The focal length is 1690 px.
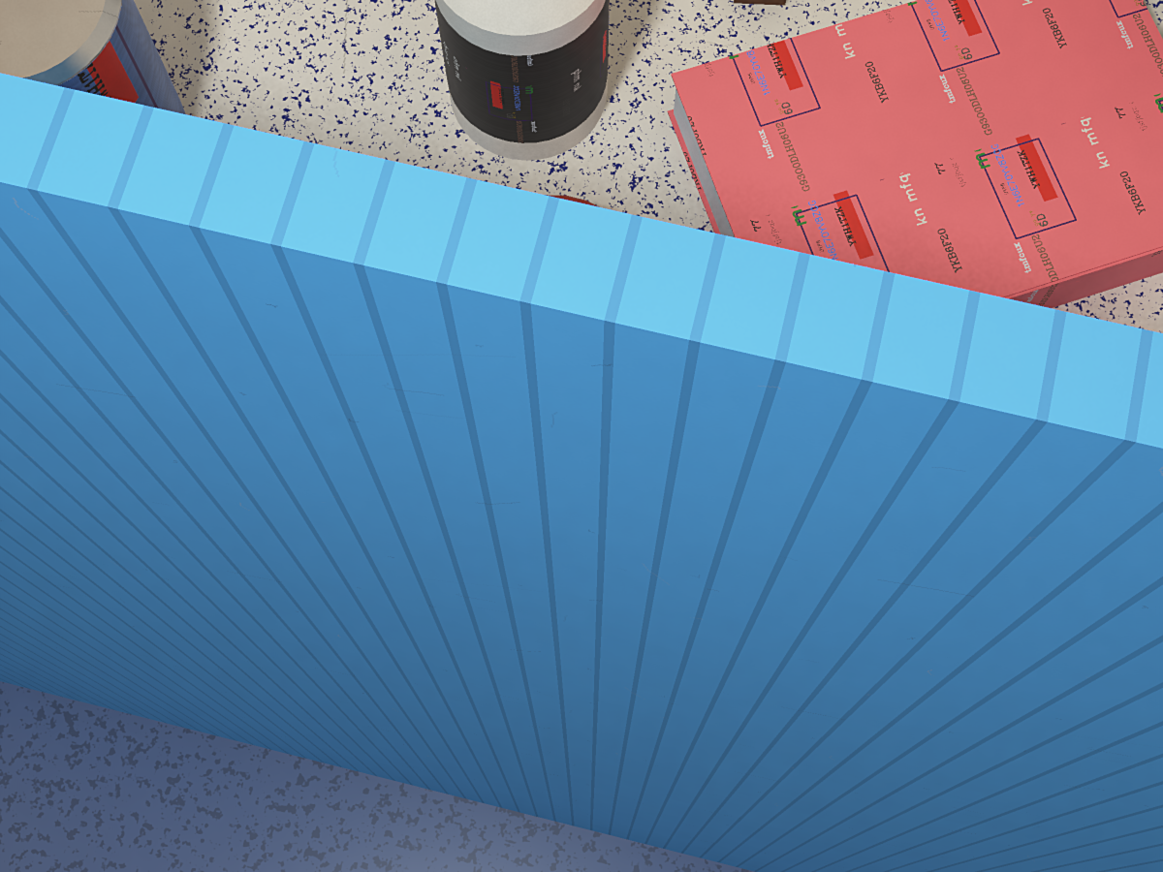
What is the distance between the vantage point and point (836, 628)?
0.46 m

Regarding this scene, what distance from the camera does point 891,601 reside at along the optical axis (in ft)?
1.36

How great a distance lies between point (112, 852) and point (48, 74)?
2.958 ft

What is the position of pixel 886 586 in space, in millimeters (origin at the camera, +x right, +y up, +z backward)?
(73, -36, -403)

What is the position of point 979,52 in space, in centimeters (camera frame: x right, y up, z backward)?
(15.5, 14.9, -65.8)

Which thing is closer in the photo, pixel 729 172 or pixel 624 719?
pixel 729 172

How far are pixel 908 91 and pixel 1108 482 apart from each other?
0.38m

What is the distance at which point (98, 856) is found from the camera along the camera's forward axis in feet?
4.35

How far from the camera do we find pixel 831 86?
654 mm

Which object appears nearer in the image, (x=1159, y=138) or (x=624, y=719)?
(x=1159, y=138)

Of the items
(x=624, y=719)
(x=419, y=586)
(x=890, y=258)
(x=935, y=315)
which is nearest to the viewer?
(x=935, y=315)

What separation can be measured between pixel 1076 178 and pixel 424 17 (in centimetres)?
26.9

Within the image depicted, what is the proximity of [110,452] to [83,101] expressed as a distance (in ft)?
0.63

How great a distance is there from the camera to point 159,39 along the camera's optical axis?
69.6 cm

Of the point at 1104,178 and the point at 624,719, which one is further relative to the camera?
the point at 624,719

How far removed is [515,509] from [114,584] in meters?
0.34

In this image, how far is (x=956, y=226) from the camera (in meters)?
0.64

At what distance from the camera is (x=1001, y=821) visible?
72.7 centimetres

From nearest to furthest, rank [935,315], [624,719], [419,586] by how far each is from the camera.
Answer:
[935,315]
[419,586]
[624,719]

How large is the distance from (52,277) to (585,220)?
0.377 ft

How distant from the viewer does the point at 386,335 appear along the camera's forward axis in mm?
319

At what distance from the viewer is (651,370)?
301mm

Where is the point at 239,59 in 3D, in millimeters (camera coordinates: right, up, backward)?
(-140, 154, -693)
